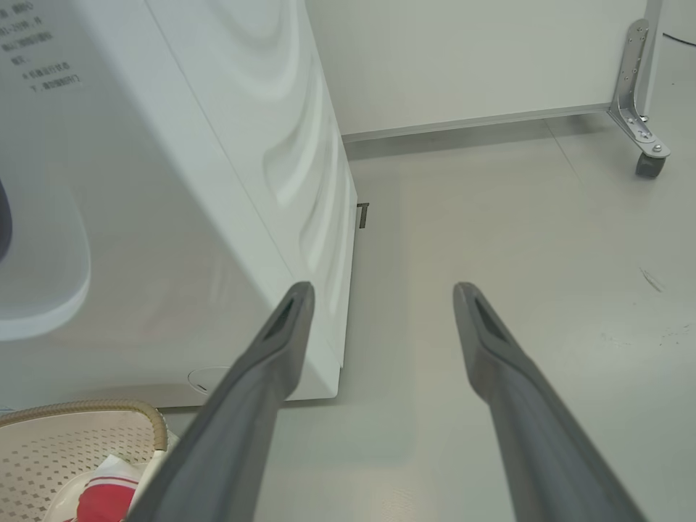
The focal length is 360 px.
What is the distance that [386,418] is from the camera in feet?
1.46

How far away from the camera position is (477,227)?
25.20 inches

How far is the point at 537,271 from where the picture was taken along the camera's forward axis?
545 millimetres

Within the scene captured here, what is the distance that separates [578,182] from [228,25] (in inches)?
26.12

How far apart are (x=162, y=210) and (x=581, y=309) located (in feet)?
1.73

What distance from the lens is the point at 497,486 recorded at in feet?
1.20

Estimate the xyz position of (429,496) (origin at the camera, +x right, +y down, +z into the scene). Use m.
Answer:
(0.087, 0.252, 0.374)

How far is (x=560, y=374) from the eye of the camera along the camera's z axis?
43.0 centimetres

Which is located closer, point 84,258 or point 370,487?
point 84,258

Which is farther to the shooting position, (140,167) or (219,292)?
(219,292)

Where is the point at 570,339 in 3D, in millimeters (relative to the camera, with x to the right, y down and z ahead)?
(298, 106, 459)

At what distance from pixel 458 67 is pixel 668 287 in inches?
20.74

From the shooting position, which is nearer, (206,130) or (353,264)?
(206,130)

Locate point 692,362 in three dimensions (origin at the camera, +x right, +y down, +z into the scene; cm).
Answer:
(42.1, 12.4, 39.9)

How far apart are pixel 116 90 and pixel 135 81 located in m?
0.01

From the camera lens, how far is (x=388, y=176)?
81.4cm

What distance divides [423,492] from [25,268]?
0.44m

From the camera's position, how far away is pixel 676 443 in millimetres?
349

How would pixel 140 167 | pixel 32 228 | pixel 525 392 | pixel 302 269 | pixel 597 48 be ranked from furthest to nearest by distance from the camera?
pixel 597 48 → pixel 302 269 → pixel 32 228 → pixel 140 167 → pixel 525 392

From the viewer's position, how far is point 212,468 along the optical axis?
0.06 metres

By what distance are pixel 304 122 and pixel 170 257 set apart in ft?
0.85

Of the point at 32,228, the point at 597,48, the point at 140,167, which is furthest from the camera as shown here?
the point at 597,48

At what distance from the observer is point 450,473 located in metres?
0.39
